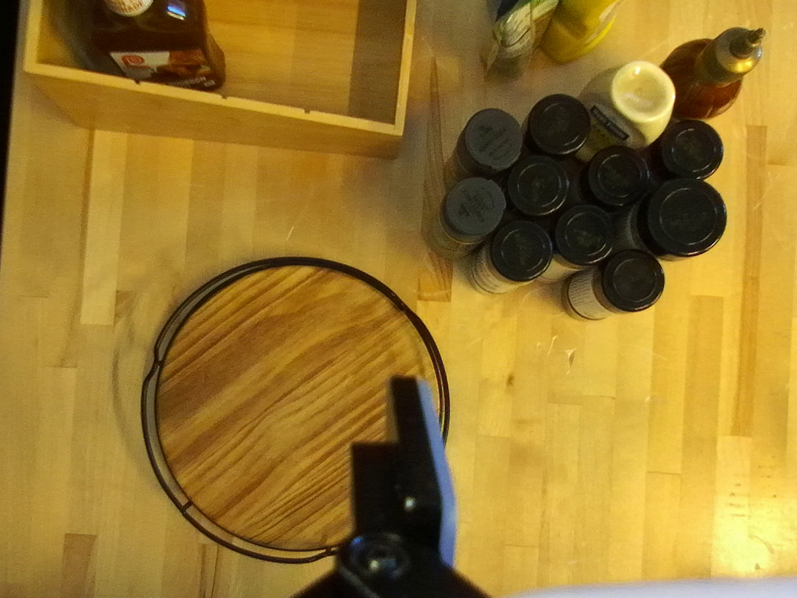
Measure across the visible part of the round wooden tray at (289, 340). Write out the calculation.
Real span ≈ 24.5 cm
Edges: (180, 510), (386, 288)
Apparent span = √((386 − 180)² + (510 − 288)²) = 303 px
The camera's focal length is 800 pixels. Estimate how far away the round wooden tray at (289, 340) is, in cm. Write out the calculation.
Depth = focal length × real span ÷ apparent span = 800 × 24.5 ÷ 303 = 64.7 cm
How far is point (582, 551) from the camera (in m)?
0.666
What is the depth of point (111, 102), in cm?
60.7
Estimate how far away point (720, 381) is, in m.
0.666
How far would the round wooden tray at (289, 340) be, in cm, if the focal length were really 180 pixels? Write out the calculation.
Depth = focal length × real span ÷ apparent span = 180 × 24.5 ÷ 303 = 14.6 cm
